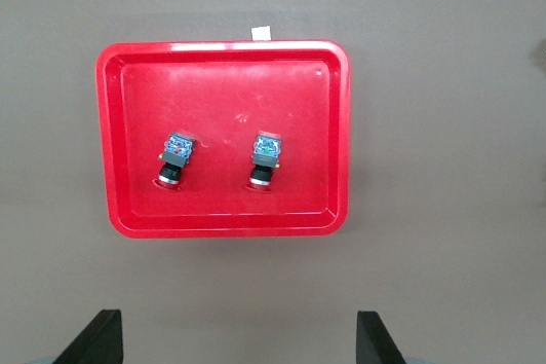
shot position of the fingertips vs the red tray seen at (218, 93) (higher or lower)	lower
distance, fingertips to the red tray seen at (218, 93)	0.42 meters
